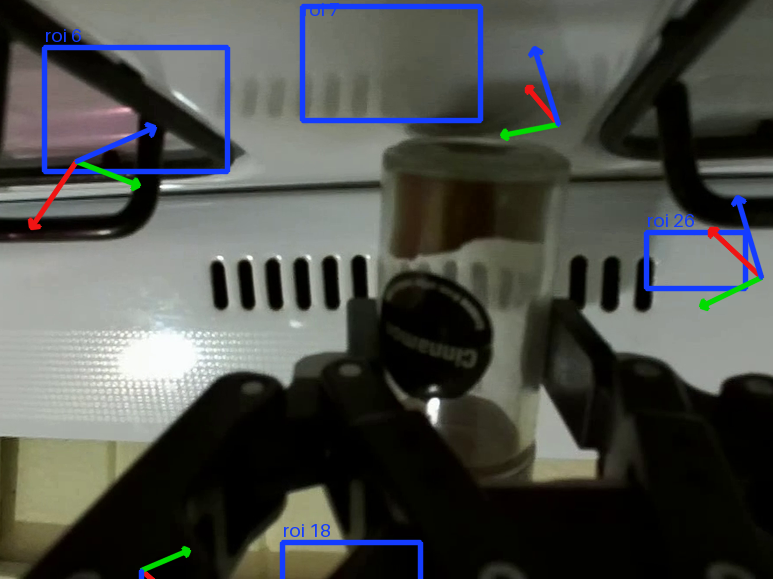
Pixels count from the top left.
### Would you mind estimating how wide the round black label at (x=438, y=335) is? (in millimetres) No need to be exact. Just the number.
26

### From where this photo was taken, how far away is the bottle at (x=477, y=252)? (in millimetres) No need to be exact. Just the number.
138

